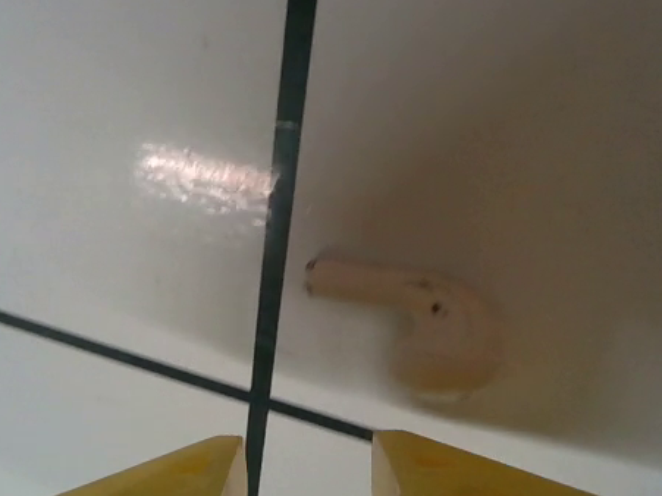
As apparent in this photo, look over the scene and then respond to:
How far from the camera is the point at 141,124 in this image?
0.289 feet

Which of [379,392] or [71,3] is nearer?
[71,3]

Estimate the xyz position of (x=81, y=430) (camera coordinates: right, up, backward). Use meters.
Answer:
(-0.058, -0.043, -0.131)

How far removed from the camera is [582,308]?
0.277 ft

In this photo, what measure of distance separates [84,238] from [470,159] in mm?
68

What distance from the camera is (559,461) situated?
99 millimetres

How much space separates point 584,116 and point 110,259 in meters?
0.079

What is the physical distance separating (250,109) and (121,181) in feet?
0.090

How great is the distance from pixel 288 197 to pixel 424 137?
0.022 metres

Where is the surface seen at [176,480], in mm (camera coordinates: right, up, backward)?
(-20, -30, -73)

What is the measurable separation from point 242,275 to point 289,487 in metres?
0.052

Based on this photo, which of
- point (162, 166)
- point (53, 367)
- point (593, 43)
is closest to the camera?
point (593, 43)

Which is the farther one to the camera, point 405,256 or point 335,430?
point 335,430

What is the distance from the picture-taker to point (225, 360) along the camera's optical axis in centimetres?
10.8

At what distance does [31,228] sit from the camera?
104 mm

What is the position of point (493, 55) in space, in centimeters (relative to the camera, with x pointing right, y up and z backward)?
(2.0, 2.3, -7.1)

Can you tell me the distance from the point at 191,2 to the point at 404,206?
4.1 centimetres

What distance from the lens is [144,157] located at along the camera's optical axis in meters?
0.091

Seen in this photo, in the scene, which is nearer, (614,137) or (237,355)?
(614,137)

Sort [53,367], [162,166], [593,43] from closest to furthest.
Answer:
[593,43] → [162,166] → [53,367]

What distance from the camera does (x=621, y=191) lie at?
0.075m

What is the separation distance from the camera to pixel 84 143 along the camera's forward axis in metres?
0.092

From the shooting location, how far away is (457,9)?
0.070 m
